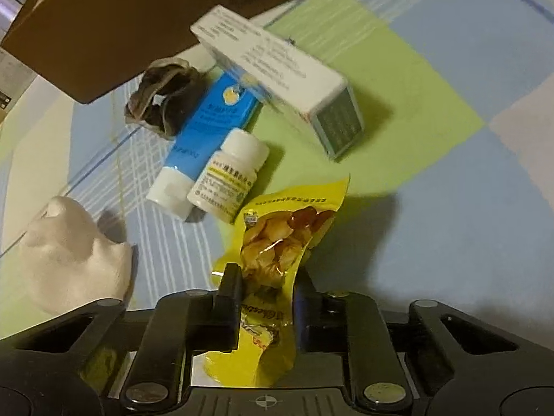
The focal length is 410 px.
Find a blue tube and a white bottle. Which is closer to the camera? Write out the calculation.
Blue tube: at (202, 134), depth ≈ 25.5 cm
White bottle: at (229, 178), depth ≈ 21.5 cm
Depths: 21.5 < 25.5
Closer: white bottle
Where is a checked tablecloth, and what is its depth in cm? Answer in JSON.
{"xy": [484, 227], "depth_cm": 15.4}
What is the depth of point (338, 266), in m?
0.184
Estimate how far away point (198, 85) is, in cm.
30.1
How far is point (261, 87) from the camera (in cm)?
21.2
